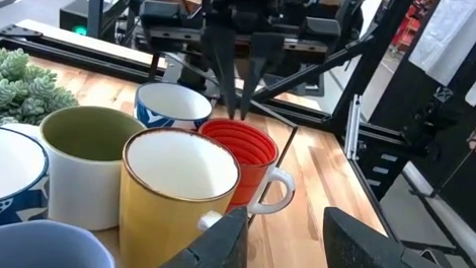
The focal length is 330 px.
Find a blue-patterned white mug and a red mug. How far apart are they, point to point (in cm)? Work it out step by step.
Blue-patterned white mug: pixel (169, 106), depth: about 36.1 cm
Red mug: pixel (252, 146), depth: about 36.7 cm
Difference across the image: about 10.2 cm
Depth difference = 36.7 - 36.1 = 0.6 cm
Straight-line distance = sqrt(difference across the image^2 + depth difference^2) = sqrt(10.2^2 + 0.6^2) = 10.2 cm
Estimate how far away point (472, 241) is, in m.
2.156
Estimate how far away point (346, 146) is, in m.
0.748
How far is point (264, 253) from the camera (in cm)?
43.4
